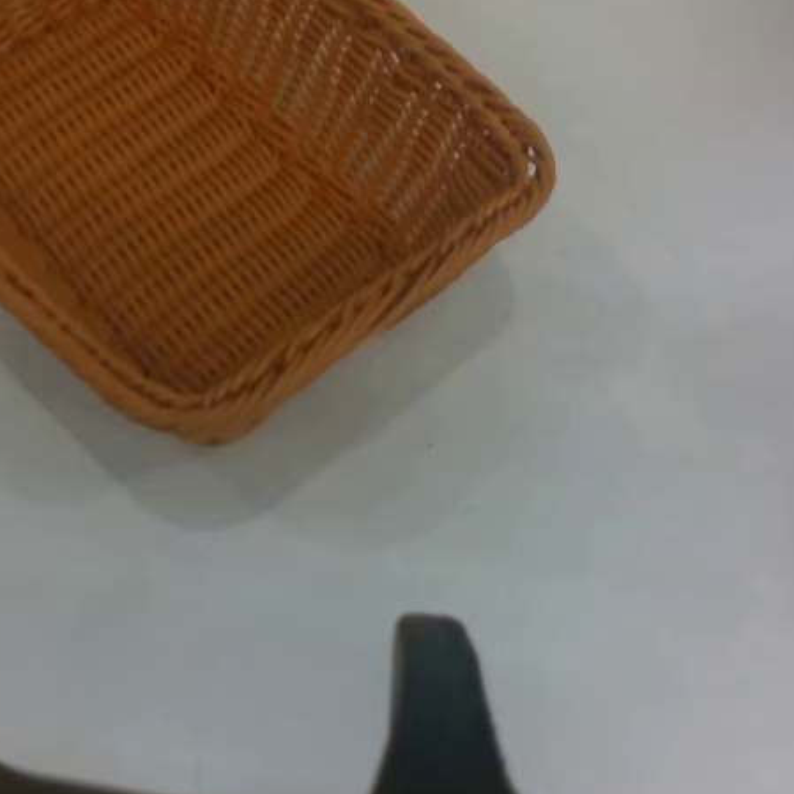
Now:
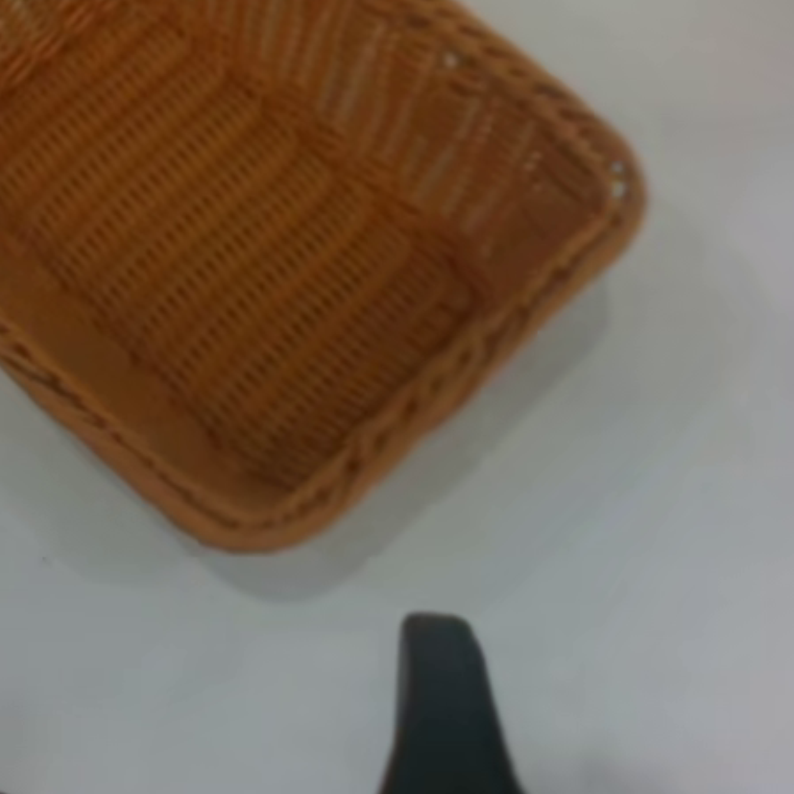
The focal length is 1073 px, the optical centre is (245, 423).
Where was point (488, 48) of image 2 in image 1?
[430, 47]
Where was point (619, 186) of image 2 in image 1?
[532, 167]
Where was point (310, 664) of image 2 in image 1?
[219, 586]
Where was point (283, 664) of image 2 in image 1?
[194, 584]
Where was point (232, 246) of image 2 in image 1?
[182, 211]
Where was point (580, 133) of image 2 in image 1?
[502, 122]
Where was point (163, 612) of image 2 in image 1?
[85, 529]
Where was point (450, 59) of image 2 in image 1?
[395, 57]
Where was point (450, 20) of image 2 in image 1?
[398, 22]
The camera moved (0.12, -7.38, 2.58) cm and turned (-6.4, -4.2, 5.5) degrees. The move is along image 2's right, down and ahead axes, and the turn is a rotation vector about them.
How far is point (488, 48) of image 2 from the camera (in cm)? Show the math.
Match in image 1: (430, 47)
Lens distortion: small
Corrected for the turn = (430, 47) rotated by (6.4, 4.2, -5.5) degrees = (478, -122)
Shift in y = -122 − 48 = -170 px
Pixels from centre = -122 − 423 = -545 px
Depth = (focal length × move down − pixels from centre × move ahead) / shift = (1073 × (-7.38) − (-545) × 2.58) / (-170) = (-7918.74 − (-1406.1)) / (-170) = -6512.64 / (-170) = 38.3 cm
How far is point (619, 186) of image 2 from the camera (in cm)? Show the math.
Match in image 1: (532, 167)
Lens distortion: small
Corrected for the turn = (532, 167) rotated by (6.4, 4.2, -5.5) degrees = (596, -3)
Shift in y = -3 − 186 = -189 px
Pixels from centre = -3 − 423 = -426 px
Depth = (focal length × move down − pixels from centre × move ahead) / shift = (1073 × (-7.38) − (-426) × 2.58) / (-189) = (-7918.74 − (-1099.08)) / (-189) = -6819.66 / (-189) = 36.1 cm
